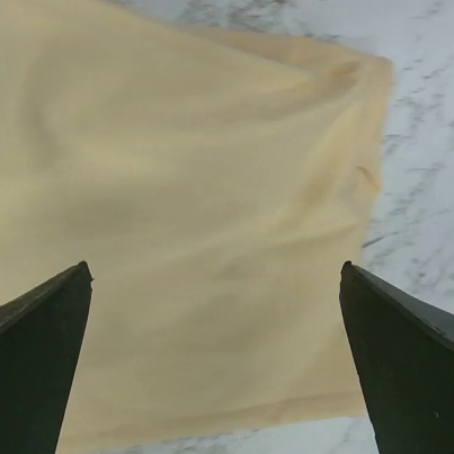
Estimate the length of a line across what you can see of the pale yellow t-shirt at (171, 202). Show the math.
Actual size ≈ 25.9 cm
Opposite edges: (151, 441), (186, 28)
Size in the image = √((186 - 151)² + (441 - 28)²) = 414 px
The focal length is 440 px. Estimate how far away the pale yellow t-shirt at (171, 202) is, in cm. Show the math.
Depth = focal length · actual size / size in the image = 440 · 25.9 / 414 = 27.5 cm
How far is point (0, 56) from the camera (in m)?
0.211
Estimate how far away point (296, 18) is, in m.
0.284
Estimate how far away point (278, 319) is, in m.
0.319
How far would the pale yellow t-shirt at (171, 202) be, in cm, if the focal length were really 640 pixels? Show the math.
Depth = focal length · actual size / size in the image = 640 · 25.9 / 414 = 40.0 cm
